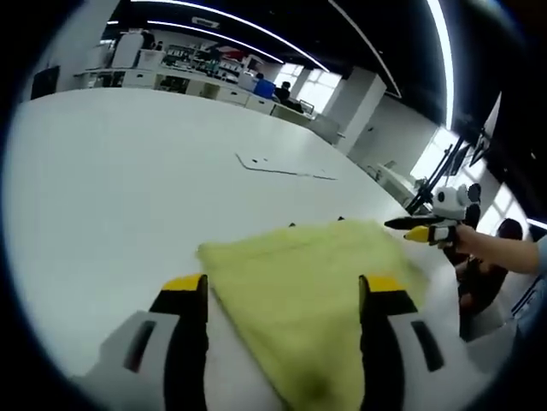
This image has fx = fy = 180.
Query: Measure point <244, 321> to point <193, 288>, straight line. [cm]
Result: 5.5
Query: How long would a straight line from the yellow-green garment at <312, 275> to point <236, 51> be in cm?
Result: 707.9
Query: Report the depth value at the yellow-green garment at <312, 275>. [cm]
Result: 17.8
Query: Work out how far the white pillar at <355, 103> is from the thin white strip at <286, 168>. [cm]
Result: 432.6
